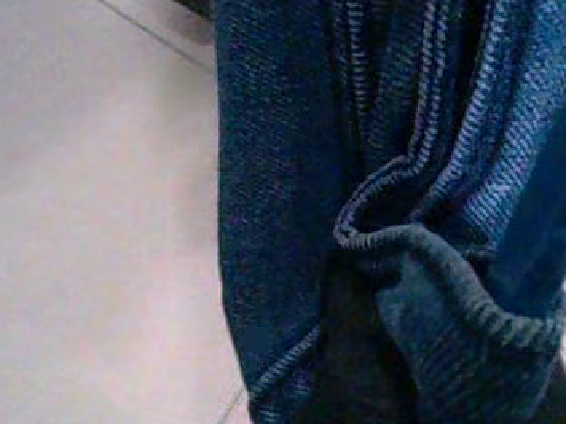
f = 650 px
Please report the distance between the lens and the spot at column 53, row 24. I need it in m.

0.788 meters.

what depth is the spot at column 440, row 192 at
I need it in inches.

2.8 inches.

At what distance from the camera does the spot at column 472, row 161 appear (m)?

0.070 meters.

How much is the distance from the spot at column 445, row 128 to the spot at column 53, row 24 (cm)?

79.0 centimeters.

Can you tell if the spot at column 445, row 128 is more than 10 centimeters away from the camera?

No.

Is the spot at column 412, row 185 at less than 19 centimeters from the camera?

Yes.

